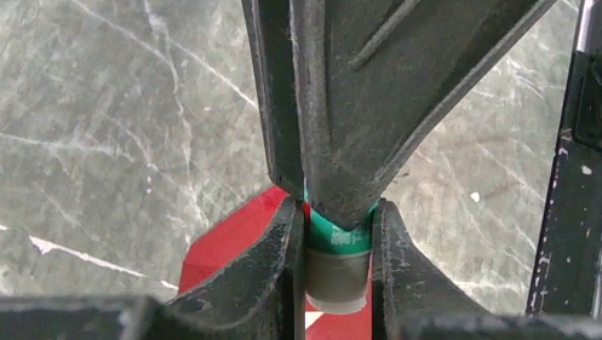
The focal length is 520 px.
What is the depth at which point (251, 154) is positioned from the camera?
1.651 ft

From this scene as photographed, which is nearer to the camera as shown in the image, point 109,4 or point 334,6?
point 334,6

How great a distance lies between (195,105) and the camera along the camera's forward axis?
515mm

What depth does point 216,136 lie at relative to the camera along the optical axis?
0.507 metres

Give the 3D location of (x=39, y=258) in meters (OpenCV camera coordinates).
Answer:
(-0.212, 0.072, 0.462)

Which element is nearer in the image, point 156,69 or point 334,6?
point 334,6

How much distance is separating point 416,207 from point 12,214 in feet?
1.152

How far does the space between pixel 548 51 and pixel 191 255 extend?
0.442m

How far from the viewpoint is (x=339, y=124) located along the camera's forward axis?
0.109 meters

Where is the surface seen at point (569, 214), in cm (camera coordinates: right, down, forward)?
(27.3, 4.6, 50.2)

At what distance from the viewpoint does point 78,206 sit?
478mm

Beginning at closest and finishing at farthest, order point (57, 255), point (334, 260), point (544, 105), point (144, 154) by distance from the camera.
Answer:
point (334, 260)
point (57, 255)
point (144, 154)
point (544, 105)

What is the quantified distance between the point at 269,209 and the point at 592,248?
0.321 metres

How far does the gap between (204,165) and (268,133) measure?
368 mm

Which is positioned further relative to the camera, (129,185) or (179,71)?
(179,71)

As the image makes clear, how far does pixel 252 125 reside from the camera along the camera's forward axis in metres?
0.513

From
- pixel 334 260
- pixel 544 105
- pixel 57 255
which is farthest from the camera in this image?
pixel 544 105

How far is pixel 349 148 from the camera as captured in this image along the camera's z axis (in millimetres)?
111

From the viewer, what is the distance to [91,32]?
533 millimetres

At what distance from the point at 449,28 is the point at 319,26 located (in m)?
0.031

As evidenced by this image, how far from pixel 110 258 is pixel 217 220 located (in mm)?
91

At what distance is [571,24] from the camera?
0.582 metres

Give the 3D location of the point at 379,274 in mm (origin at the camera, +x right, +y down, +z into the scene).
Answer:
(14, 18, 92)
